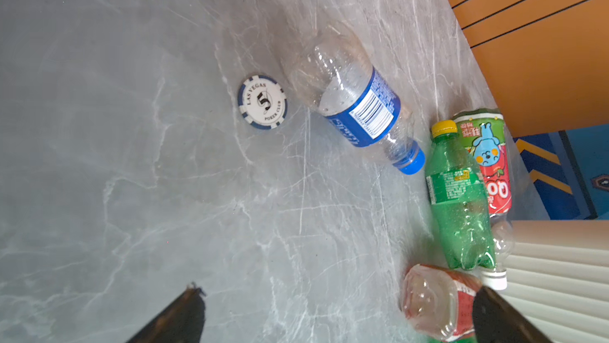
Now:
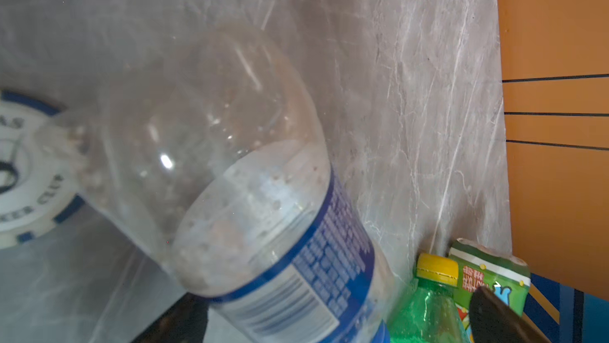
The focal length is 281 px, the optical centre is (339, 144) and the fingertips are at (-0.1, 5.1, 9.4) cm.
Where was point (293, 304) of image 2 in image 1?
[372, 109]
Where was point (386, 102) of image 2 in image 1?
[380, 44]
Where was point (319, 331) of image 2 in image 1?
[385, 121]
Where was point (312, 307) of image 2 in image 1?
[380, 109]
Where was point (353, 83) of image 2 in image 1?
[362, 38]
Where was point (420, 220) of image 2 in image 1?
[424, 108]
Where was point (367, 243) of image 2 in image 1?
[395, 94]
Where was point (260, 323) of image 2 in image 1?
[361, 120]
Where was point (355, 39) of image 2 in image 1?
[354, 16]
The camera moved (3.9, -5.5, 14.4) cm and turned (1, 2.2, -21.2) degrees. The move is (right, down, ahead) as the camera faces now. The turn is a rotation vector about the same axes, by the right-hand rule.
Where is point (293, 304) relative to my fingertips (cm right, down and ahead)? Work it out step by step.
Same point in image 1: (372, 109)
Lens distortion: small, but non-square pixels can throw off triangulation
Depth by eye ~ 7.6 cm
Right of the camera ~ -1.3 cm
Down from the camera ~ 4.0 cm
Offset = (right, down, depth) - fingertips = (-1.3, 4.0, 7.6) - (-0.1, 5.1, 9.4) = (-1.2, -1.1, -1.8) cm
Between the fingers? maybe
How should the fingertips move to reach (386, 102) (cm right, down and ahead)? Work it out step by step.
Same point in image 1: (380, 44)
Lens distortion: small, but non-square pixels can throw off triangulation
Depth by eye ~ 18.3 cm
Right of the camera = (x - centre x) * depth / focal length = (386 - 339) * 18.3 / 281 = 3.1 cm
Down from the camera = (y - centre y) * depth / focal length = (102 - 144) * 18.3 / 281 = -2.7 cm
Offset = (right, down, depth) - fingertips = (3.1, -2.7, 18.3) - (-0.1, 5.1, 9.4) = (3.2, -7.8, 8.9) cm
Between the fingers? no
